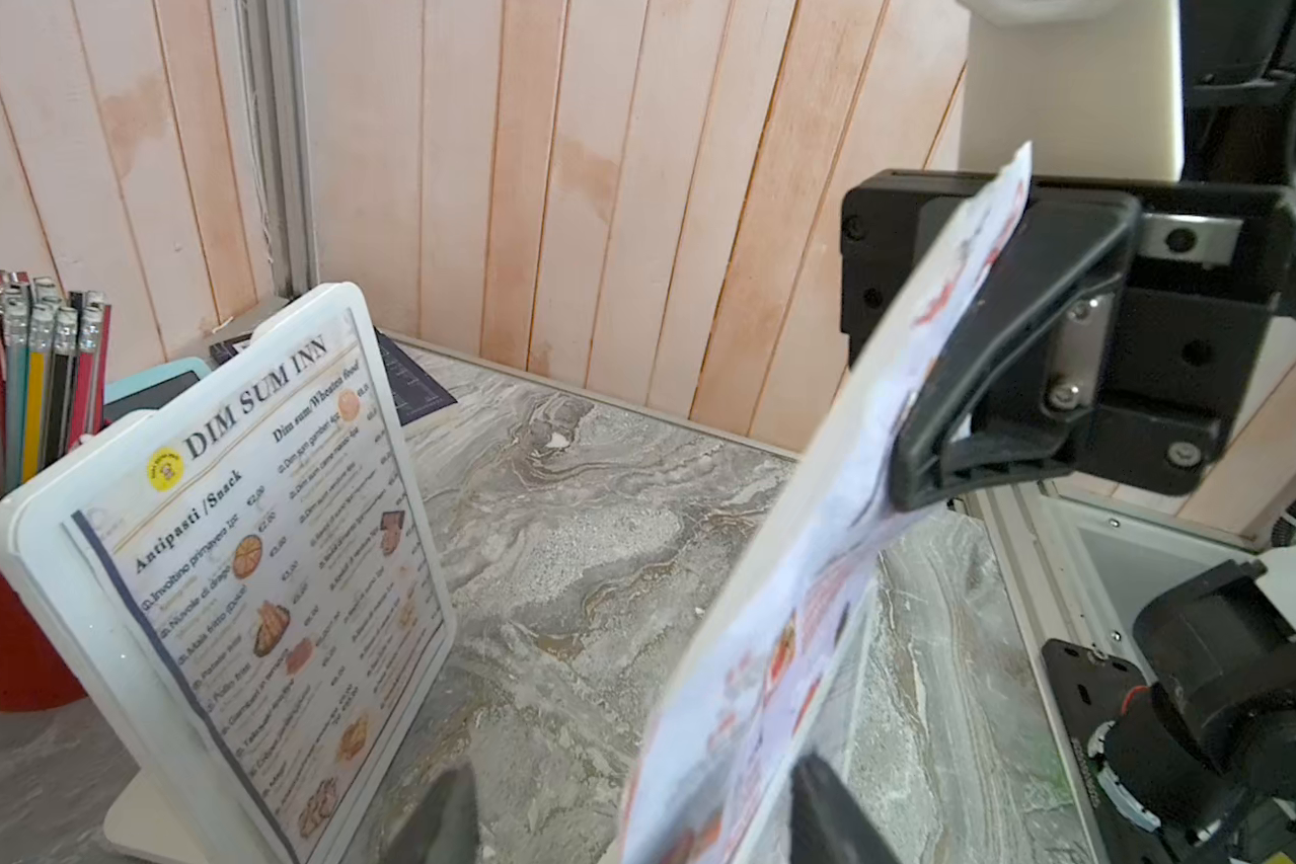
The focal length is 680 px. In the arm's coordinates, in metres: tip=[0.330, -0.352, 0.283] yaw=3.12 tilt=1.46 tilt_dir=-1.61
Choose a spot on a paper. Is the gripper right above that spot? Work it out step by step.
Paper: at (740, 676)
Spot straight below the gripper: (633, 788)
Gap right in the picture ≈ 0.011 m
Gap up in the picture ≈ 0.003 m
Picture right, in the arm's axes = (cos(yaw), sin(yaw)) = (cos(3.12), sin(3.12)) = (-1.000, 0.022)
Picture up, in the arm's axes = (-sin(yaw), cos(yaw)) = (-0.022, -1.000)
Move = gap right × picture right + gap up × picture up = 0.011 × (-1.000, 0.022) + 0.003 × (-0.022, -1.000) = (-0.011, -0.003) m
Target = tip + move = (0.330, -0.352) + (-0.011, -0.003) = (0.319, -0.355) m
Length of the move = √((-0.011)² + (-0.003)²) = 0.011 m
Lined up (within 0.02 m)? 0.011 < 0.02, so yes
